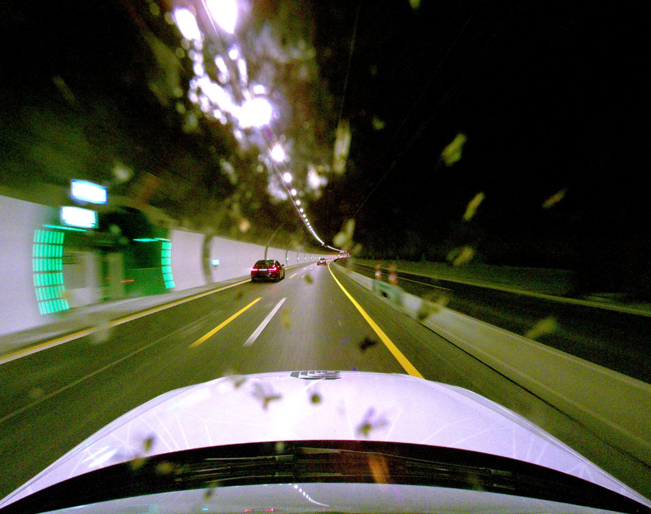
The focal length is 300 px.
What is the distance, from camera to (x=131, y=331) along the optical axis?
636cm

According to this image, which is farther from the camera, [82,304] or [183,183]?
[183,183]

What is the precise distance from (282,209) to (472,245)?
60.5 ft

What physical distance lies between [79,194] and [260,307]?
586 centimetres

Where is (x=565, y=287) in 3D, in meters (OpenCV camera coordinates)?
(9.26, 1.18, 12.27)

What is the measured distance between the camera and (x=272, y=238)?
38.6 meters

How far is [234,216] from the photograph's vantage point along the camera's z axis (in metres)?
21.2

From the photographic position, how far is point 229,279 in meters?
22.6

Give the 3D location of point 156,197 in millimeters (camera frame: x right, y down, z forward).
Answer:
(-6651, -2313, 11569)

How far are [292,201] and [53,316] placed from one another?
76.2ft

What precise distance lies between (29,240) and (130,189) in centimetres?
348

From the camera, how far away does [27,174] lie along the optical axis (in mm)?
6493

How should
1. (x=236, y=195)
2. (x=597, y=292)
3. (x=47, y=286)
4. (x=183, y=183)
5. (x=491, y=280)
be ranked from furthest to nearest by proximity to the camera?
(x=236, y=195), (x=491, y=280), (x=183, y=183), (x=597, y=292), (x=47, y=286)

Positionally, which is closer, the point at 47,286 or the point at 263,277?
the point at 47,286

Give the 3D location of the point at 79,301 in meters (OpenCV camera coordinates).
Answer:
(-8.38, 1.48, 9.89)

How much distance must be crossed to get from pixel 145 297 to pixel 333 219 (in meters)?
41.9

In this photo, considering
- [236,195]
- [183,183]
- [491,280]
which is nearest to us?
[183,183]

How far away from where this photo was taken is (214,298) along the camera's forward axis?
38.5 ft

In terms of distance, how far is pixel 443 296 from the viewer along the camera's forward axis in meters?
11.7

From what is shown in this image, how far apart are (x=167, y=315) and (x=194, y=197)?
25.8 ft

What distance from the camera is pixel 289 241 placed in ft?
178

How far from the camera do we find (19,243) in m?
6.75

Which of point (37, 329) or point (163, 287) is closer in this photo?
point (37, 329)
